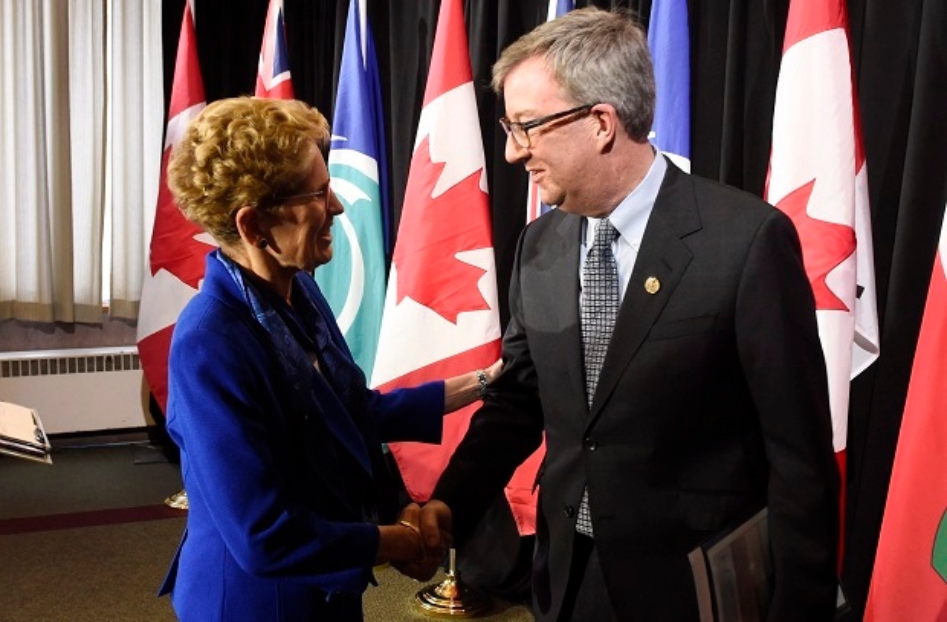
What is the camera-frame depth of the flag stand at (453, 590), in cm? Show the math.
Opposite edges: (449, 550), (489, 610)
True size parallel to the image plane ≈ 25.4 cm
Apparent size = sqrt((489 - 449)^2 + (610 - 550)^2) = 72 px
Focal length ≈ 1020 px
Distance = focal length * true size / apparent size = 1020 * 25.4 / 72 = 359.8 cm
